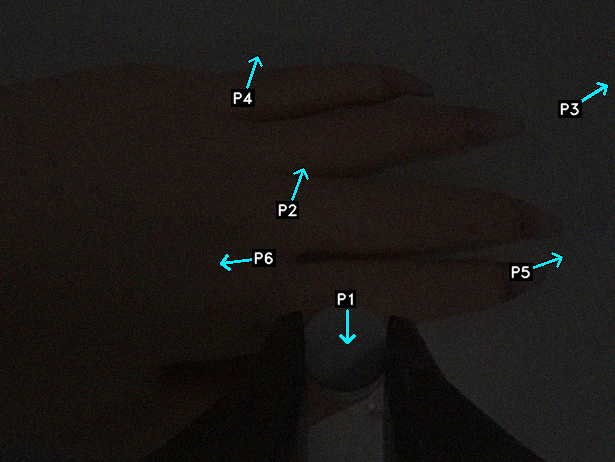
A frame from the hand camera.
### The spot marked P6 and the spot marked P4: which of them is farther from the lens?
The spot marked P4 is deeper.

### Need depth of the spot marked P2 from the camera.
That's 0.174 m.

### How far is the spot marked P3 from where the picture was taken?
Close to 0.230 m.

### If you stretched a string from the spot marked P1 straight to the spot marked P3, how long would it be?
Best guess: 0.150 m.

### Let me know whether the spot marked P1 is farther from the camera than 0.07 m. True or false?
true

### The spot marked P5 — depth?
The spot marked P5 sits about 0.212 m away.

